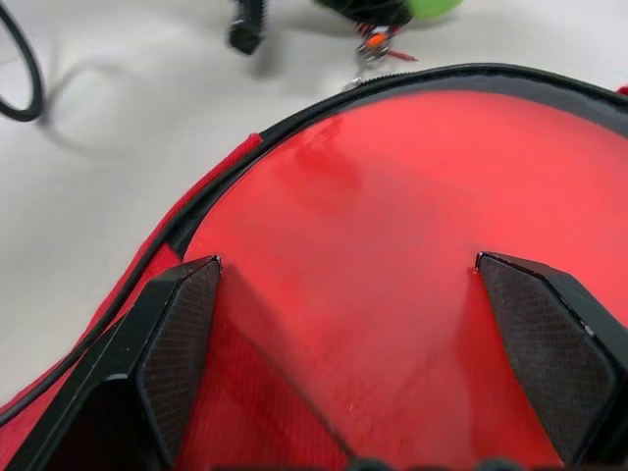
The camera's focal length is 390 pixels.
**The point at (242, 71) vs the table tennis paddle at (392, 245), which is nearer the lens?**
The table tennis paddle at (392, 245) is closer to the camera.

**Estimate the true distance between the point at (372, 163) and the table tennis paddle at (392, 245). Answer in mm.**
Estimated: 29 millimeters.

**Give me the depth of the point at (392, 262). Answer in mm.**
About 105 millimeters.

